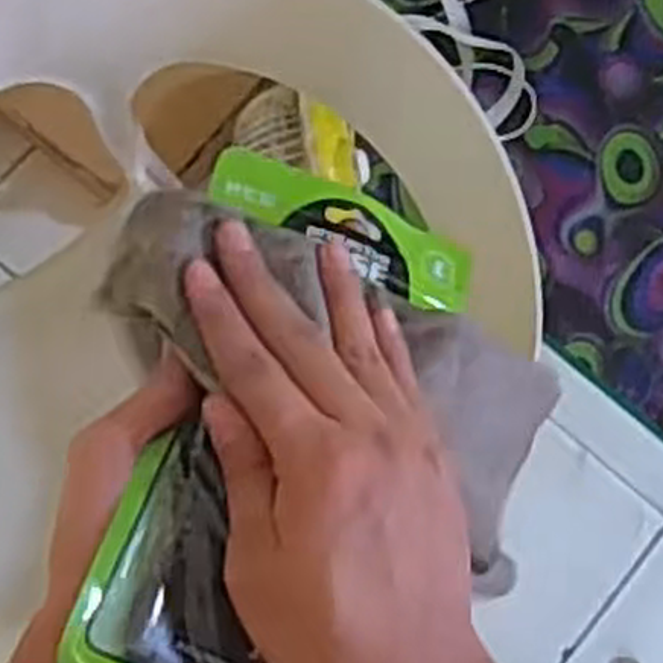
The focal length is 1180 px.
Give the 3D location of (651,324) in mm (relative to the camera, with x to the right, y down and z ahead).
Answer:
(397, -8, 1437)

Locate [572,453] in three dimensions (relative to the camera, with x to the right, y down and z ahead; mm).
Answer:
(288, 146, 1388)

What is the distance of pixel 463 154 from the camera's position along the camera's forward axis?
2.489 ft

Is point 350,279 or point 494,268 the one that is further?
point 494,268

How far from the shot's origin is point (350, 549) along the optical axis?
36.4cm

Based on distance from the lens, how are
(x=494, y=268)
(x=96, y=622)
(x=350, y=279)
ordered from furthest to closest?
1. (x=494, y=268)
2. (x=350, y=279)
3. (x=96, y=622)

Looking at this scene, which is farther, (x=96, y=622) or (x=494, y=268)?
(x=494, y=268)

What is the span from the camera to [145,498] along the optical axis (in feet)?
1.291

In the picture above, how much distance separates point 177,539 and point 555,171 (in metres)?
1.160

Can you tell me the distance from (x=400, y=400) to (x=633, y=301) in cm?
109.4

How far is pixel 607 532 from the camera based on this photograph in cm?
138.4

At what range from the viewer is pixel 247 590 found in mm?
376

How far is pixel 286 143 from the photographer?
1258 millimetres

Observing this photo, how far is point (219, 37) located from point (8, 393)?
0.373 metres

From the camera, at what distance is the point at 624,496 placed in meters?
1.392

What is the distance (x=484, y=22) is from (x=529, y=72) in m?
0.089

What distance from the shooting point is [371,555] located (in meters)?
0.366

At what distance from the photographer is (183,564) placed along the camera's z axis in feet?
1.265

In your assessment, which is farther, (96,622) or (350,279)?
(350,279)

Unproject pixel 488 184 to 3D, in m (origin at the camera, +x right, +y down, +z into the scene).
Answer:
(0.101, -0.094, 0.751)

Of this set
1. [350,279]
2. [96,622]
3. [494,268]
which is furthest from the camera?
[494,268]

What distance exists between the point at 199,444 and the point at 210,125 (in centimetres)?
99.4

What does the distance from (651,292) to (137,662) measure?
46.42 inches
